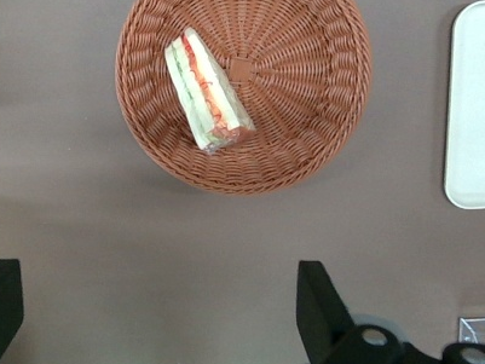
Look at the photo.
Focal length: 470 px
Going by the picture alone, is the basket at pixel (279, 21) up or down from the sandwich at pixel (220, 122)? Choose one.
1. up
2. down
1
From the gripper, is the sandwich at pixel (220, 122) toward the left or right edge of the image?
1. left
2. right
2
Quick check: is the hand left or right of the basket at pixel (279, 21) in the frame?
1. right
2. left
2
